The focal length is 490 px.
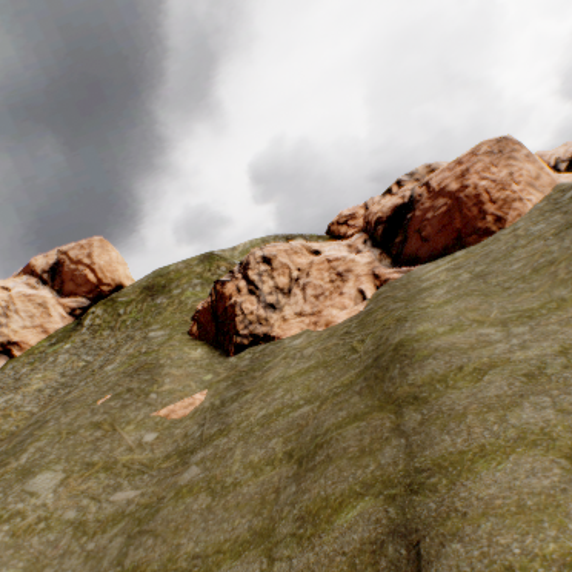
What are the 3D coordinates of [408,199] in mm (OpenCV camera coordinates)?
(7531, -5145, 31886)

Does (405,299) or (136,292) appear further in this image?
(136,292)

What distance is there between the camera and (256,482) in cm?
1321

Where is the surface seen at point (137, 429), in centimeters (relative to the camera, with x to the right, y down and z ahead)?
(-717, 698, 2274)

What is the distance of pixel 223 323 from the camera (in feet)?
105

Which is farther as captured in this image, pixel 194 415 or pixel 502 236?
pixel 502 236

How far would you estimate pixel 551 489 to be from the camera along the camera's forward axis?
23.7ft

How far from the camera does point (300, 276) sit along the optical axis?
105ft

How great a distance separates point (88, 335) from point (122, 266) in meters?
16.8

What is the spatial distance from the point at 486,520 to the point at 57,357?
4567cm

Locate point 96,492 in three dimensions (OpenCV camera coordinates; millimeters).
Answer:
(-7558, 8235, 18347)

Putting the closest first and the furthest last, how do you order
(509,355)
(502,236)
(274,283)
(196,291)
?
(509,355) → (502,236) → (274,283) → (196,291)

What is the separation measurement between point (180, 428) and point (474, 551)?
16742 mm

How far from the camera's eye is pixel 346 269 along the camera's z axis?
29.0 m

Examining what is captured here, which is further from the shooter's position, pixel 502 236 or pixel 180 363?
pixel 180 363

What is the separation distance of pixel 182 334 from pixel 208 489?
23.2m

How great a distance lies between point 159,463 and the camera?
1881 centimetres

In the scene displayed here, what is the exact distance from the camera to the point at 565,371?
10.5 m

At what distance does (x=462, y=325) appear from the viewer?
15112 millimetres

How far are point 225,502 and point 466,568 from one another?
8032 mm

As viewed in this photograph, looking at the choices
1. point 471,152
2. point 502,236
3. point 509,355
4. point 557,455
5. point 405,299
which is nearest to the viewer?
point 557,455

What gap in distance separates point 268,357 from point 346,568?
17101 millimetres

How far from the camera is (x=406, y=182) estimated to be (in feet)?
173
